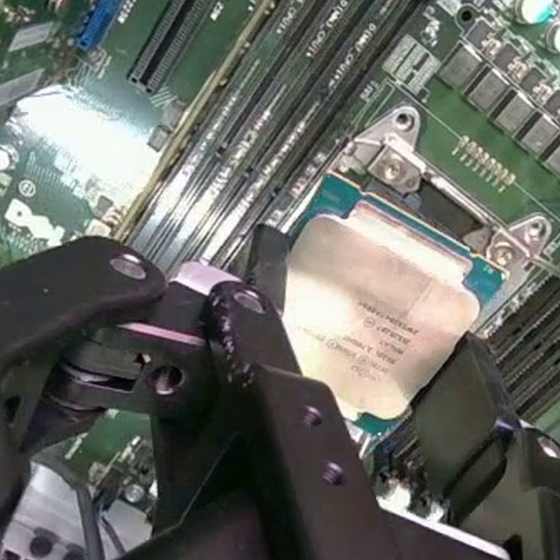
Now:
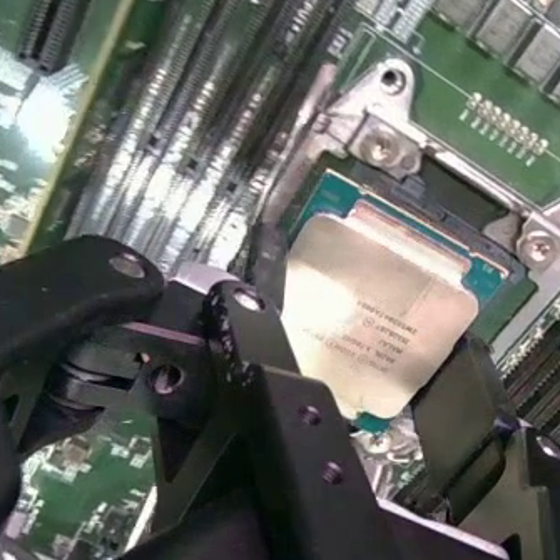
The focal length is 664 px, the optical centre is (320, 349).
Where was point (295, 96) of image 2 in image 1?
[332, 127]
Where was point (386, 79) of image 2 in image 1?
[400, 120]
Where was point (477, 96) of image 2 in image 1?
[466, 138]
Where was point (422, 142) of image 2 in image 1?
[422, 169]
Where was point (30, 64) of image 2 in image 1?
[138, 86]
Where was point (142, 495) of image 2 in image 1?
hidden
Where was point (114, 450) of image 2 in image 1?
hidden
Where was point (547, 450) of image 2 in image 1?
on the gripper
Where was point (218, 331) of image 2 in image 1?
on the gripper
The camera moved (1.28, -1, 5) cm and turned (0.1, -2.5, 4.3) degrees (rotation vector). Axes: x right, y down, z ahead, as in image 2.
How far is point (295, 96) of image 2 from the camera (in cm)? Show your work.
Same point in image 1: (332, 127)
Lens distortion: small
With the camera's turn undone = (332, 127) rotated by (-0.1, 2.5, -4.3) degrees = (344, 127)
Shift in x = 344 - 295 = 49 px
Pixels from centre = 344 - 320 = 24 px
Depth = (focal length * move right - pixels from centre * move ahead) / shift = (664 * 1.28 - 24 * 5) / 49 = (849.92 - 120) / 49 = 729.92 / 49 = 14.9 cm
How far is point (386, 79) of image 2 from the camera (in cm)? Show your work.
Same point in image 1: (400, 120)
Lens distortion: small
With the camera's turn undone = (400, 120) rotated by (-0.1, 2.5, -4.3) degrees = (412, 114)
Shift in y = 114 - 79 = 35 px
Pixels from centre = 114 - 349 = -235 px
Depth = (focal length * move down - pixels from centre * move ahead) / shift = (664 * (-1) - (-235) * 5) / 35 = (-664 - (-1175)) / 35 = 511 / 35 = 14.6 cm
